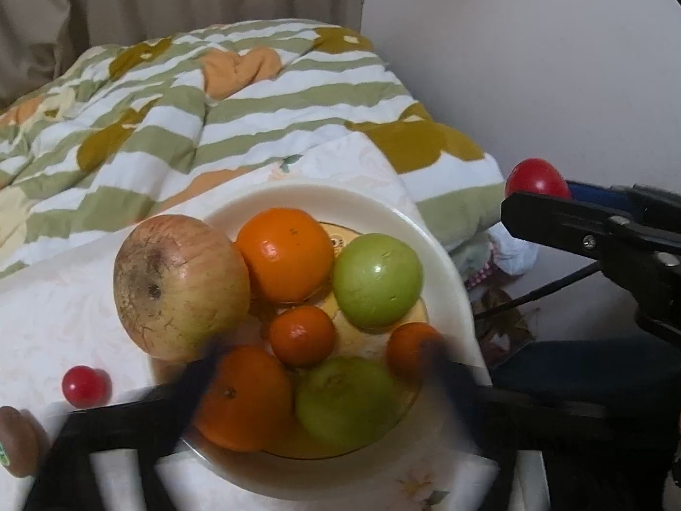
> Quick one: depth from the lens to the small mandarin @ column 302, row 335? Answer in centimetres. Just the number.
15.1
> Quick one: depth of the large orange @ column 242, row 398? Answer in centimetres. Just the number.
12.2
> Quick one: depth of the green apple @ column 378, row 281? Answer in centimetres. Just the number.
15.6
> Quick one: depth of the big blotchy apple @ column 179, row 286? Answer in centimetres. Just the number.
10.7
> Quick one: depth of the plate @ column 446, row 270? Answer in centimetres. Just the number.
18.3
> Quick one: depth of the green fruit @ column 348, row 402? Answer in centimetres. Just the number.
12.1
